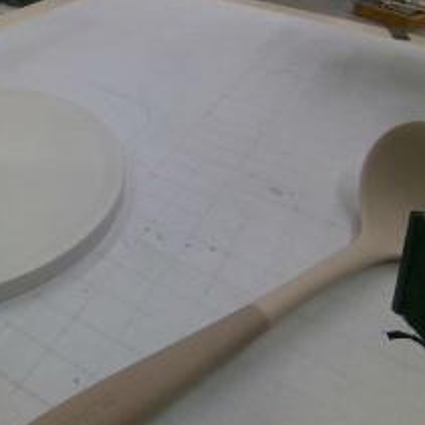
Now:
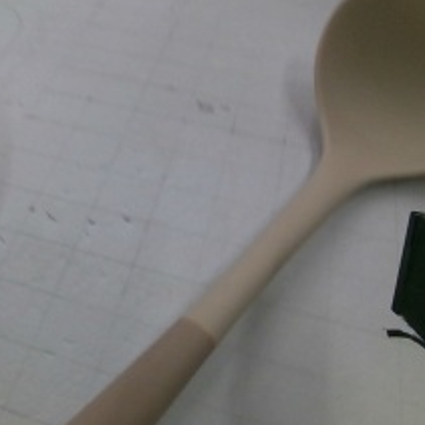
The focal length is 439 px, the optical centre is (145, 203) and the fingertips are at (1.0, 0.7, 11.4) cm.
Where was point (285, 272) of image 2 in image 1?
[322, 302]
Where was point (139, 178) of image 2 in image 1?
[224, 225]
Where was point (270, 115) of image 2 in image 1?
[324, 205]
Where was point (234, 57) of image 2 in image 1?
[301, 163]
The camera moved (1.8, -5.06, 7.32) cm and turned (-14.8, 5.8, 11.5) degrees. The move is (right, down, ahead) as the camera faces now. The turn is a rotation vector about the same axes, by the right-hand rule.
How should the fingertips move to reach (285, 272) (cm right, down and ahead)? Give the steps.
Same point in image 1: (322, 302)
Lens distortion: small
Without the rotation = (322, 302) rotated by (14.8, -5.8, -11.5) degrees = (274, 155)
Shift in y = 155 - 272 = -117 px
Pixels from centre = 155 - 203 = -48 px
Depth = (focal length · move down - pixels from centre · move ahead) / shift = (439 · (-5.06) - (-48) · 7.32) / (-117) = (-2221.34 - (-351.36)) / (-117) = -1869.98 / (-117) = 16.0 cm
Right of the camera = (x - centre x) · depth / focal length = (285 - 145) · 16.0 / 439 = 5.1 cm
Down from the camera = (y - centre y) · depth / focal length = (272 - 203) · 16.0 / 439 = 2.5 cm
From the fingertips = (right, down, depth) - fingertips = (5.1, 2.5, 16.0) - (1.0, 0.7, 11.4) = (4.1, 1.8, 4.6) cm
Would the fingertips close on that exact spot? no
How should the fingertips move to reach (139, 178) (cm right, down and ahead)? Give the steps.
Same point in image 1: (224, 225)
Lens distortion: small
Without the rotation = (224, 225) rotated by (14.8, -5.8, -11.5) degrees = (172, 99)
Shift in y = 99 - 178 = -79 px
Pixels from centre = 99 - 203 = -104 px
Depth = (focal length · move down - pixels from centre · move ahead) / shift = (439 · (-5.06) - (-104) · 7.32) / (-79) = (-2221.34 - (-761.28)) / (-79) = -1460.06 / (-79) = 18.5 cm
Right of the camera = (x - centre x) · depth / focal length = (139 - 145) · 18.5 / 439 = -0.3 cm
Down from the camera = (y - centre y) · depth / focal length = (178 - 203) · 18.5 / 439 = -1.1 cm
From the fingertips = (right, down, depth) - fingertips = (-0.3, -1.1, 18.5) - (1.0, 0.7, 11.4) = (-1.3, -1.8, 7.1) cm
Would the fingertips close on that exact spot? no
